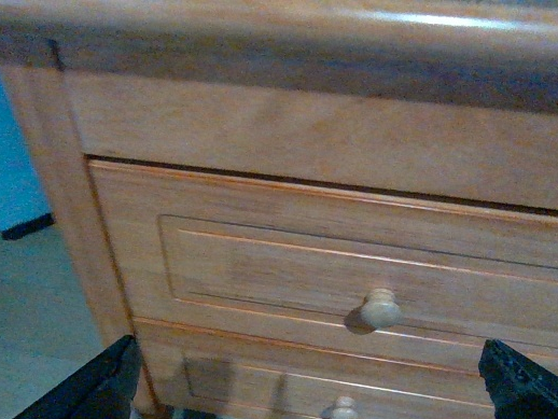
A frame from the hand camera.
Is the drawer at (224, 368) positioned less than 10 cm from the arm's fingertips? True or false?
False
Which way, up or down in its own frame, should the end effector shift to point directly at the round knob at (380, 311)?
Down
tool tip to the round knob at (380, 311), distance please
~6.7 in
